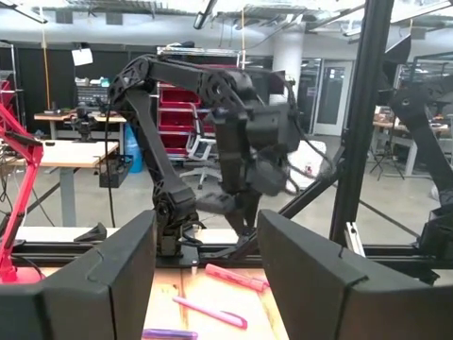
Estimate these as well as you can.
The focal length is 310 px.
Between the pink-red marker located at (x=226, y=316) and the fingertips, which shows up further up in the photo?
the fingertips
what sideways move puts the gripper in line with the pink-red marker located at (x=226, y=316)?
right: 6.2 cm
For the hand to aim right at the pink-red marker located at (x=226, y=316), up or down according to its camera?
down
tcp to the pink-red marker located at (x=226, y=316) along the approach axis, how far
28.9 cm
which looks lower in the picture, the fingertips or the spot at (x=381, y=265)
the spot at (x=381, y=265)
